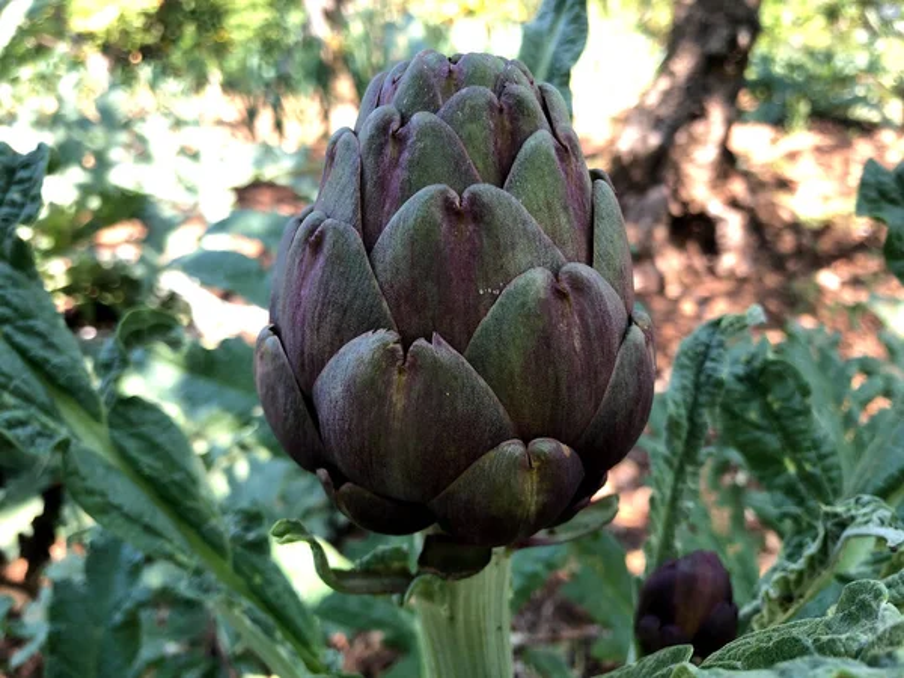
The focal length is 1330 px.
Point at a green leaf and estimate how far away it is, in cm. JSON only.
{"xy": [689, 430], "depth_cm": 40.2}
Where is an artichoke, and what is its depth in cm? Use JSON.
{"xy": [458, 309], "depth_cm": 30.4}
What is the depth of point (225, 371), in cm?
49.3
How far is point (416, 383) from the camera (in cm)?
30.0
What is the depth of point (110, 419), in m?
0.41
